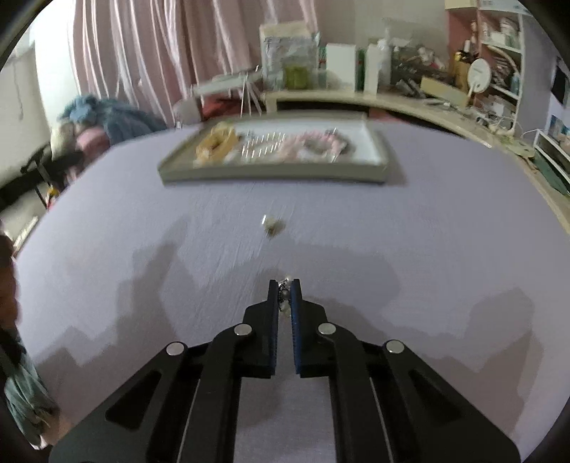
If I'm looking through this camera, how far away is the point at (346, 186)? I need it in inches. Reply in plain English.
The distance from the camera to the point at (346, 186) is 9.2 inches.
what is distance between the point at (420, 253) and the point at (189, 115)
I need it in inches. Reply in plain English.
The distance separating the point at (420, 253) and the point at (189, 115) is roughly 31.1 inches.
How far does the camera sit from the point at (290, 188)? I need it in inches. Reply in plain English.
The camera sees the point at (290, 188) at a depth of 9.4 inches.
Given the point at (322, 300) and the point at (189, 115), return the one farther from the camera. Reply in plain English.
Of the pair the point at (322, 300) and the point at (189, 115), the one farther out is the point at (189, 115).
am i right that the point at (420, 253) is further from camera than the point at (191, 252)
Nope
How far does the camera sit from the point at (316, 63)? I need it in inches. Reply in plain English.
The point at (316, 63) has a depth from the camera of 24.8 inches.
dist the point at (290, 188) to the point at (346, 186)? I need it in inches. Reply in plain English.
A straight line from the point at (290, 188) to the point at (346, 186) would be 2.4 inches long.
